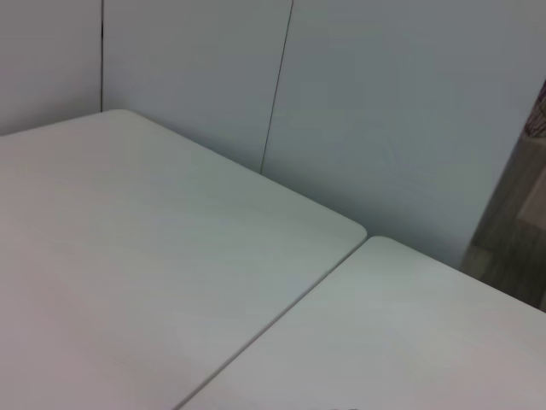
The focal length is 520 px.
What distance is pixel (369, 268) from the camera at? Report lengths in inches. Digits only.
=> 29
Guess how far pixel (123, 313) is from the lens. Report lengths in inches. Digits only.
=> 23
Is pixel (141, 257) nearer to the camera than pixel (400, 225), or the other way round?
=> pixel (141, 257)
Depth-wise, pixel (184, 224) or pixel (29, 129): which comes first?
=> pixel (184, 224)
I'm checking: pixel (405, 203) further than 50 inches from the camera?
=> No.
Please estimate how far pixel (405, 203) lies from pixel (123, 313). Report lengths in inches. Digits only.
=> 19
